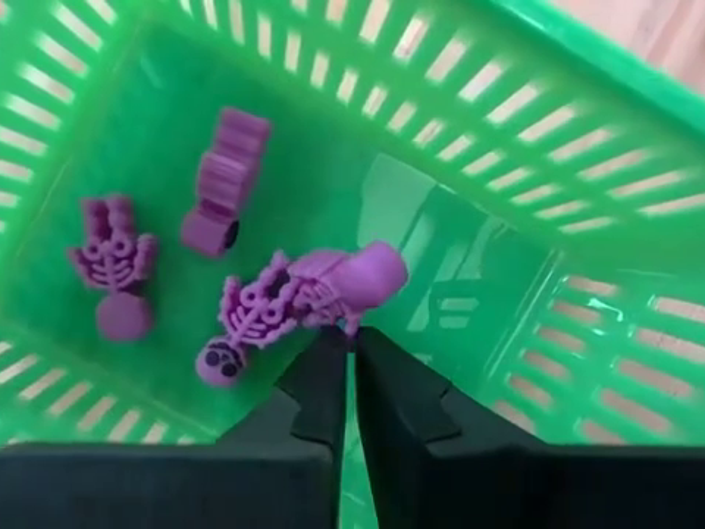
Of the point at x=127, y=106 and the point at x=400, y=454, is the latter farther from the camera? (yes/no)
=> No
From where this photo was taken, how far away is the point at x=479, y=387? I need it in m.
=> 0.126 m
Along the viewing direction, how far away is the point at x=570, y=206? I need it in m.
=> 0.105 m
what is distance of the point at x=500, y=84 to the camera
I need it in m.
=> 0.081 m
